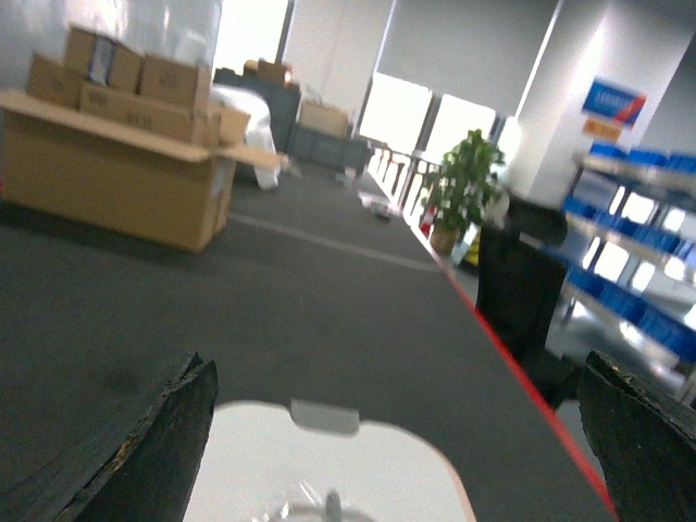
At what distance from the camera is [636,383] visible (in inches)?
3.26

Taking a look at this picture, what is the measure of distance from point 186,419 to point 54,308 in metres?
0.78

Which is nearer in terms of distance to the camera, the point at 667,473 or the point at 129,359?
the point at 667,473

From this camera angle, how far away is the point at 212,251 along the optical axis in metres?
1.10

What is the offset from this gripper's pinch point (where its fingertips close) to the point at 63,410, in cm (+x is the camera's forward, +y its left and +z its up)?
(43.4, 36.4, -14.9)

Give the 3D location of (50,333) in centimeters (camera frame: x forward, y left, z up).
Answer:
(65.8, 45.8, -9.5)

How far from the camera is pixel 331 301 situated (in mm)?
1039

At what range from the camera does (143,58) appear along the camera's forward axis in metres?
1.06

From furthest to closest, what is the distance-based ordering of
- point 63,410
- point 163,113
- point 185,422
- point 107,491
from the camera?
point 163,113 → point 63,410 → point 185,422 → point 107,491

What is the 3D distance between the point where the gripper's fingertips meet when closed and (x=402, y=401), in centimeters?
70.5

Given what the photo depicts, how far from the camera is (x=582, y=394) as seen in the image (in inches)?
3.89

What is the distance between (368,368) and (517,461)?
297mm

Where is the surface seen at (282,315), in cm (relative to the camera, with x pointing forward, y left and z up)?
(91.2, 15.1, -9.4)

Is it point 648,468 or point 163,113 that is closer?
point 648,468

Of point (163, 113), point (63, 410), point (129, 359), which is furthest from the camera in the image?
point (163, 113)

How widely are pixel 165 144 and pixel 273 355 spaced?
51.8 cm

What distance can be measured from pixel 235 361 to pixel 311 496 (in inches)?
16.97

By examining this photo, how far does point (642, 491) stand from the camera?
0.263 feet

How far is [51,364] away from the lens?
59.8 centimetres

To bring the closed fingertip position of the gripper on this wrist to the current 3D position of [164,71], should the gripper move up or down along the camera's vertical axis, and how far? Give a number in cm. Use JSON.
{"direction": "up", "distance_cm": 50.2}

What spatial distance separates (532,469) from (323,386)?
1.199 feet

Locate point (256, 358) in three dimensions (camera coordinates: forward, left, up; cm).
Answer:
(75.1, 16.9, -15.0)

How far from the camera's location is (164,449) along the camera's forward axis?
0.08 meters

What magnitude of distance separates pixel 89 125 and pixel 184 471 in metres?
1.00

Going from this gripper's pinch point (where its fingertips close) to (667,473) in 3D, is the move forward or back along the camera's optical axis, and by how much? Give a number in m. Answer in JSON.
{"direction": "back", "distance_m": 0.026}

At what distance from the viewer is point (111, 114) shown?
1.01 m
